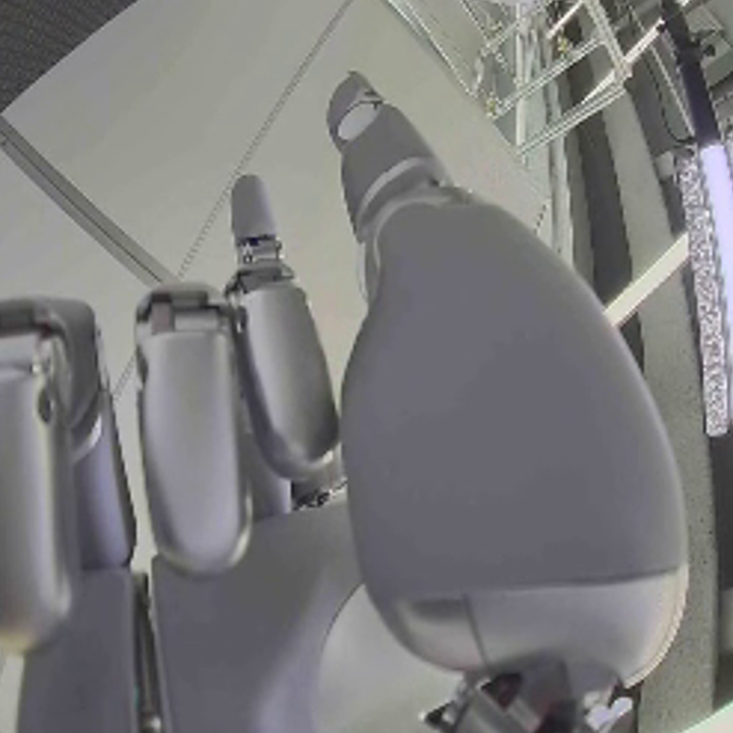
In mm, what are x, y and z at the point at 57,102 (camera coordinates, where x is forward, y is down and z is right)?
(701, -474, -755)

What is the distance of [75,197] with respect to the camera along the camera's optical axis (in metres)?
0.763

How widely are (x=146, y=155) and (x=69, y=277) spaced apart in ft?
1.017

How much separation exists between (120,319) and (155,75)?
50.6 cm

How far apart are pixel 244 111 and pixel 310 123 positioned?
199 millimetres

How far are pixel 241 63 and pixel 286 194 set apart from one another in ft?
1.066

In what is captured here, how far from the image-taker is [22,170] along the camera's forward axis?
0.681 metres

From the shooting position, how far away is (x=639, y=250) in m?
2.091

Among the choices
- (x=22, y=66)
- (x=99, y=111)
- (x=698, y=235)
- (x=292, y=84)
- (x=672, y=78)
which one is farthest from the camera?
(x=672, y=78)

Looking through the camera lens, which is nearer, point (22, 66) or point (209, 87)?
point (22, 66)

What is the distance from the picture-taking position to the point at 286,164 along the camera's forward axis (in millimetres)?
1061

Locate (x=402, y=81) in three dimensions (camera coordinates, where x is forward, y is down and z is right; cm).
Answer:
(114.5, -72.6, 12.0)

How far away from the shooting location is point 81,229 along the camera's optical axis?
783 millimetres

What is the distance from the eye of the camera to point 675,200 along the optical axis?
6.214ft

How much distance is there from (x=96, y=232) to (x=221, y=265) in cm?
33.6

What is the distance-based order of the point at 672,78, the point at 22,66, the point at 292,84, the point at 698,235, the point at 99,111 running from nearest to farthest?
the point at 22,66, the point at 698,235, the point at 99,111, the point at 292,84, the point at 672,78

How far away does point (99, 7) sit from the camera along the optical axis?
23.8 cm

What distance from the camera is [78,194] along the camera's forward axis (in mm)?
771

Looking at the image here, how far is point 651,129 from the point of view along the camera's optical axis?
6.928 ft

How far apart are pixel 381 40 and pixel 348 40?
0.372ft

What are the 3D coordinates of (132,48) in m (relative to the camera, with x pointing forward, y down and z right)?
(0.763, -0.614, -0.599)

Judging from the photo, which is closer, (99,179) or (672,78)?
(99,179)

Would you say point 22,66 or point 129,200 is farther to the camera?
point 129,200
